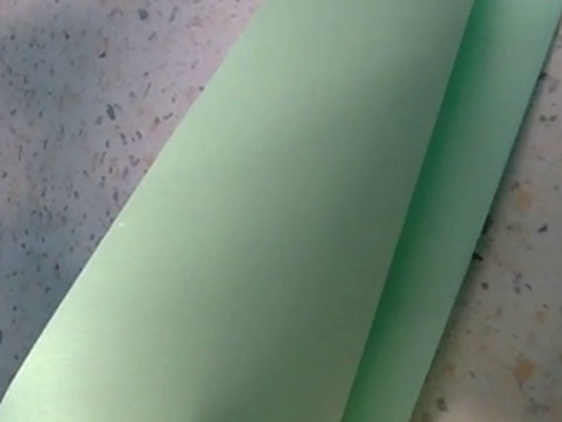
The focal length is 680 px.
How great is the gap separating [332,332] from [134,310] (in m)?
0.03

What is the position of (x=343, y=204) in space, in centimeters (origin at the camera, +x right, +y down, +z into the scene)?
(0.9, -0.1, 9.6)

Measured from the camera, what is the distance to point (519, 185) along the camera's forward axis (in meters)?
0.10

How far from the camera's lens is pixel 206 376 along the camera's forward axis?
0.313 ft

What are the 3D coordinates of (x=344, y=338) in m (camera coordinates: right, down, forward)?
(0.010, 0.019, 0.101)

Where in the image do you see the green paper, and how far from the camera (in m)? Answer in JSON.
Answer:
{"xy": [275, 256], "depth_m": 0.095}

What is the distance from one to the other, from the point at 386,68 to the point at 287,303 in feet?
0.12

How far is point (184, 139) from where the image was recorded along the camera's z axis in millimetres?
94

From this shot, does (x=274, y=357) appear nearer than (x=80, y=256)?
Yes

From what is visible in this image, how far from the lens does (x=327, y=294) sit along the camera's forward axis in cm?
9.8

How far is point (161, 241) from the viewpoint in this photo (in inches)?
3.67

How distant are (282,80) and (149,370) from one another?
0.04 metres

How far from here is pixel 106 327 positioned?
0.09 m

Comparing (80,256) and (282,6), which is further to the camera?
(80,256)

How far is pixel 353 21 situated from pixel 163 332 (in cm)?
5.0

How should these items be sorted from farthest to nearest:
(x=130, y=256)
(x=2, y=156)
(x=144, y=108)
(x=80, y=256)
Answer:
(x=2, y=156) → (x=80, y=256) → (x=144, y=108) → (x=130, y=256)

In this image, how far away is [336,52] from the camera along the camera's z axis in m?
0.09

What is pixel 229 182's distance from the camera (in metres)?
0.09
